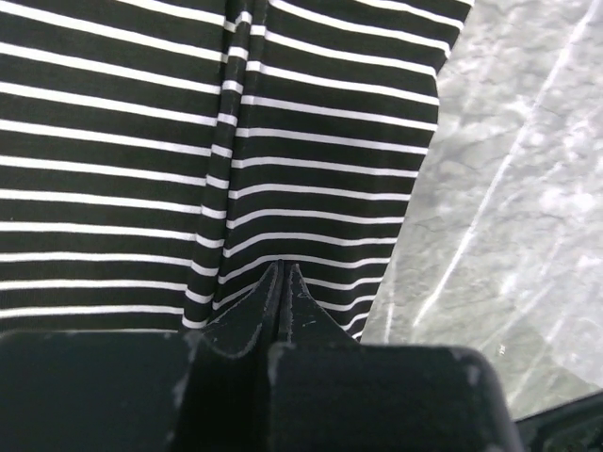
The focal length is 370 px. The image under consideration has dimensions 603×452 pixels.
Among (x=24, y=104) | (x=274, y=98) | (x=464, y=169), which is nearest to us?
(x=24, y=104)

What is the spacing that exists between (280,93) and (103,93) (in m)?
0.06

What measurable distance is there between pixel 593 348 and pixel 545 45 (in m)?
0.24

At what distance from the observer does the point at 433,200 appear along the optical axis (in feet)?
0.57

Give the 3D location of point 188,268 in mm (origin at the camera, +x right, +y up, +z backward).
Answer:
(-43, -16, -144)

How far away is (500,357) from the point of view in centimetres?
23.9

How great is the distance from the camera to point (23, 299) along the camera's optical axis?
12.4 centimetres

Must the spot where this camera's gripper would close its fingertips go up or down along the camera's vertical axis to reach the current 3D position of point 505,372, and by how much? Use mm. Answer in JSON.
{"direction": "down", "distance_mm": 80}

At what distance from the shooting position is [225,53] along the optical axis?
0.12m

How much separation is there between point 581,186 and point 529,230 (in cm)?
4.3

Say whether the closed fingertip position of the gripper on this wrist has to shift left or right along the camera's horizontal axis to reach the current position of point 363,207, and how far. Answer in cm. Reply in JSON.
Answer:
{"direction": "right", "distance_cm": 3.3}

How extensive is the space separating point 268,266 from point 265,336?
0.08m

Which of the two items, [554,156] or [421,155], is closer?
[421,155]

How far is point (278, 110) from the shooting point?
5.28 inches

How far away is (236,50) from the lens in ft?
0.40

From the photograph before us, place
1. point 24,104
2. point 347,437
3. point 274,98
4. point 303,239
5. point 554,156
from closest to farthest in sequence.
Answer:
point 347,437 → point 24,104 → point 274,98 → point 303,239 → point 554,156

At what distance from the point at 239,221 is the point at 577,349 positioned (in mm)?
284

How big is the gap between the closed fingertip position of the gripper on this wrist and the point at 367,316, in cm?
5.8

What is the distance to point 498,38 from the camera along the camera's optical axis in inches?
6.19

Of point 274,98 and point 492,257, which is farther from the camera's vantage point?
point 492,257

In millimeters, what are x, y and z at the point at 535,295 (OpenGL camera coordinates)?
(149, -42, -231)

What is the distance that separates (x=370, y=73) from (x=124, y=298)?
0.416 feet

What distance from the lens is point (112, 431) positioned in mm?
29

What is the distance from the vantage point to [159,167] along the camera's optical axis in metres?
0.13

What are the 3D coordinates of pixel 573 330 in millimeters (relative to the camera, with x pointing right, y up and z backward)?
(198, -74, -264)

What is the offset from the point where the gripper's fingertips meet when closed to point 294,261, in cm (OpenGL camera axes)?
(0.4, 0.4, -0.5)

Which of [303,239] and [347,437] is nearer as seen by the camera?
[347,437]
